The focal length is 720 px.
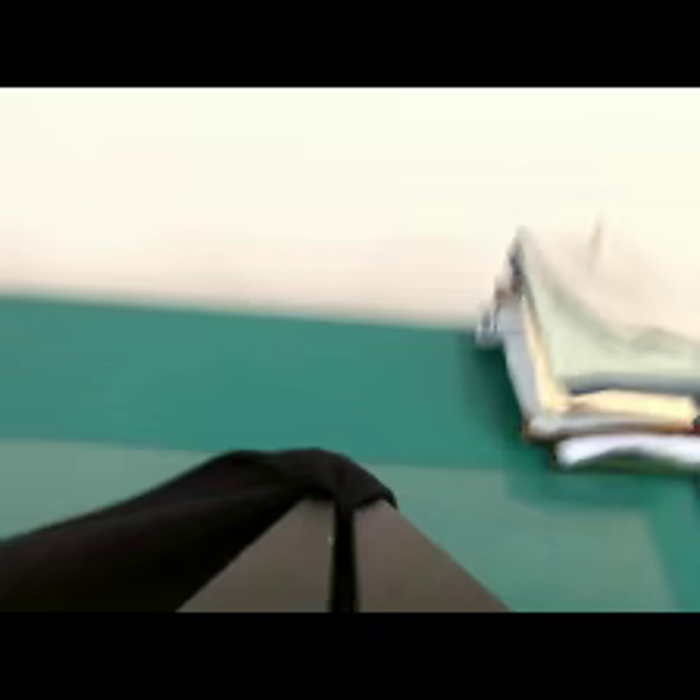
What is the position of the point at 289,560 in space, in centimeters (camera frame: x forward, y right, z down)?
(12.0, -0.2, 2.9)

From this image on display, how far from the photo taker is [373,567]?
12.0 centimetres

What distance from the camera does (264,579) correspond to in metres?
0.11

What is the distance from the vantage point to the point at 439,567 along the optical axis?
11.9 centimetres

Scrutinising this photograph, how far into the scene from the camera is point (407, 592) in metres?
0.11

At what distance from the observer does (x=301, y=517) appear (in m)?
0.14

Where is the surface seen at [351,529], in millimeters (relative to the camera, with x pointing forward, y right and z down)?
(139, 9, 27)

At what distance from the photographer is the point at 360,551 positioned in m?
0.13

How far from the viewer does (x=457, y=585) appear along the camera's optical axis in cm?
11.3

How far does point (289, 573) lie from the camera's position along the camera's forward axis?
116mm

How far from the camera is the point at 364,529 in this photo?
0.450 feet
